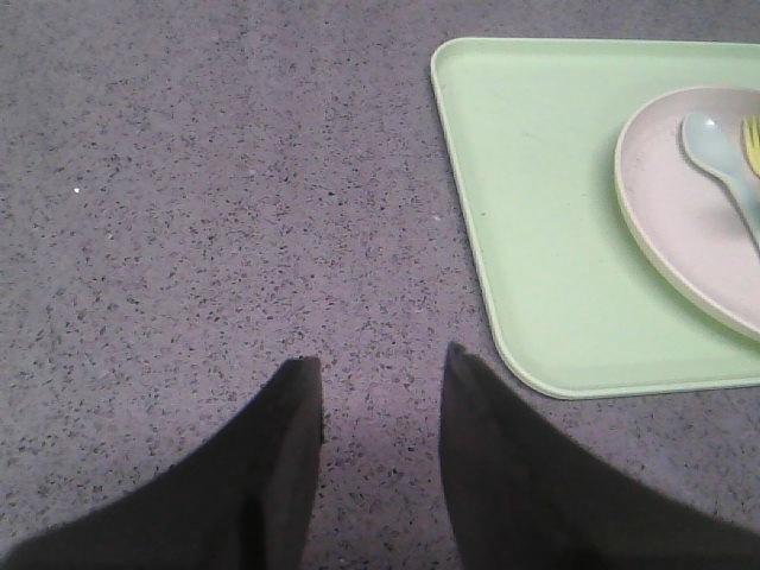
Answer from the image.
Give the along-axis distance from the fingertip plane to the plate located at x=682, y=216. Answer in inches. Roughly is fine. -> Approx. 10 inches.
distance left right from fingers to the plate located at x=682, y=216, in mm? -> Probably 185 millimetres to the right.
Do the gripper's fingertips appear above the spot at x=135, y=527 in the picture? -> Yes.
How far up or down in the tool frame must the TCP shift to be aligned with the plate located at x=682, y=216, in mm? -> It's 28 millimetres down.
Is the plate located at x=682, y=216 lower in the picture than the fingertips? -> No.
